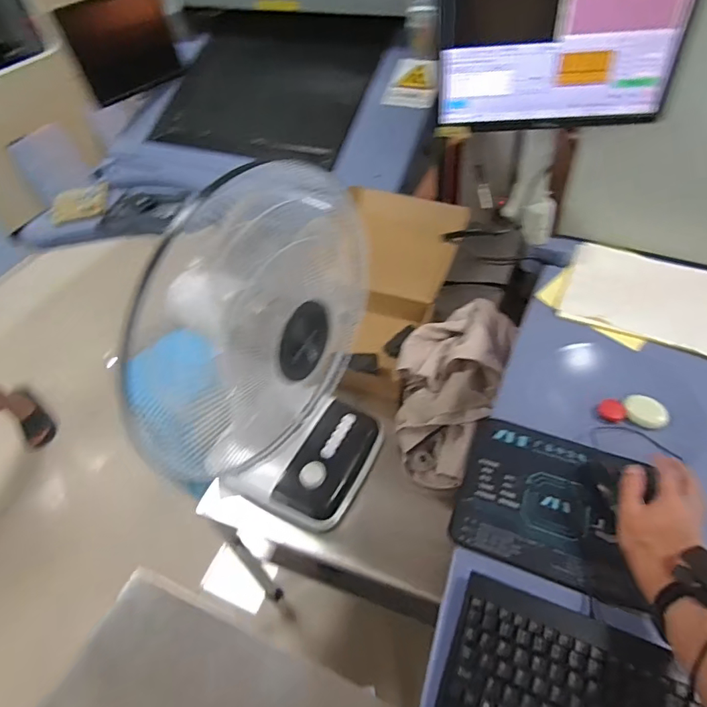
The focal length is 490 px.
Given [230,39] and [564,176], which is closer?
[564,176]

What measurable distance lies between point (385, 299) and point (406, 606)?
0.656 meters

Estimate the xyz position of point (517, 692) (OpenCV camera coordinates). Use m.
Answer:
(0.172, 0.353, 0.527)

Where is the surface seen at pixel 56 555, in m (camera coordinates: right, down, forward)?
(-1.146, 0.775, 1.991)

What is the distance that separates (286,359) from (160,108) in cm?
149.0

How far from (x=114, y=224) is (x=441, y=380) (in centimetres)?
126.5

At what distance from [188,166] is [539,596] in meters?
1.712

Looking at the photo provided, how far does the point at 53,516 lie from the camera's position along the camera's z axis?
197.5 centimetres

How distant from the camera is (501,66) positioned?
0.731 meters

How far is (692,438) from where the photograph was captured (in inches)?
28.46

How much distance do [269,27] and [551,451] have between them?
1746mm

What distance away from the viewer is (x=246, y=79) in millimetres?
1773

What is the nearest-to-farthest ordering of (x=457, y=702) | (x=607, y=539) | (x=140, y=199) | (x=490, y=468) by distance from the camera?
(x=457, y=702), (x=607, y=539), (x=490, y=468), (x=140, y=199)

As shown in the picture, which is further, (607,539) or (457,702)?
(607,539)

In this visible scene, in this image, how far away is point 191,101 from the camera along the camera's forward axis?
5.803 ft

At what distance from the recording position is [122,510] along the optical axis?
7.281 ft

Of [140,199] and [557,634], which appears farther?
[140,199]

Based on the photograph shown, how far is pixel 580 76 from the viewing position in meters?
0.724

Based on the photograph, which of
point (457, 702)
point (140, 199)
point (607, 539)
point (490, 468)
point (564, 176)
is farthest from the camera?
point (140, 199)

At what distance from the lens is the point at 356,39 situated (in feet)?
5.543

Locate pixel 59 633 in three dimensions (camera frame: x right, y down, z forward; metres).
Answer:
(-1.109, 1.054, 1.961)

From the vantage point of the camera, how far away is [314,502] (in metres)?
0.953

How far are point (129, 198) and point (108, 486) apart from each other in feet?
4.027
